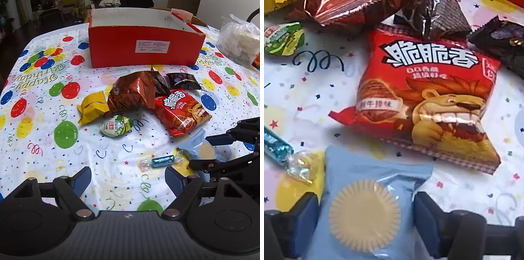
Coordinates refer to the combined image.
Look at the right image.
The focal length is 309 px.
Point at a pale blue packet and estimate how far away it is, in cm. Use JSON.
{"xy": [366, 219], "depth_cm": 13.5}
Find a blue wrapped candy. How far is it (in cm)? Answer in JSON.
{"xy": [273, 144], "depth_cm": 17.5}
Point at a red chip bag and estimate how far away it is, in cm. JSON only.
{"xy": [428, 99], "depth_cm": 16.7}
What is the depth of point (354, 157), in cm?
16.7
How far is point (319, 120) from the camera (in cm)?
19.8
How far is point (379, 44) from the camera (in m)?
0.193
